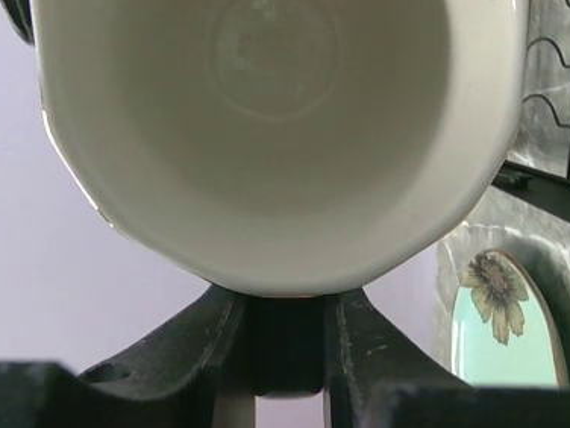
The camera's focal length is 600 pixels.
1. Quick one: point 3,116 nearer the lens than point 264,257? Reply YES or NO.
NO
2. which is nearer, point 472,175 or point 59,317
From the camera's viewpoint, the closer of point 472,175 and point 59,317 is point 472,175.
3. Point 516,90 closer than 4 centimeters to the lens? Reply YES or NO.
NO
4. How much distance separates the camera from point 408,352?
The depth at point 408,352 is 8.5 centimeters.
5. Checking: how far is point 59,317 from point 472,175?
The real-world distance between point 59,317 and point 472,175 is approximately 63.6 centimeters.
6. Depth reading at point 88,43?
In camera coordinates, point 88,43 has a depth of 9.7 centimeters.
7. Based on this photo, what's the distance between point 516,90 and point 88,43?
The vector from point 516,90 to point 88,43 has a length of 7.1 centimeters.
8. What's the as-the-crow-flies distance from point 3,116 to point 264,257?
The actual distance between point 3,116 and point 264,257 is close to 58.0 centimeters.
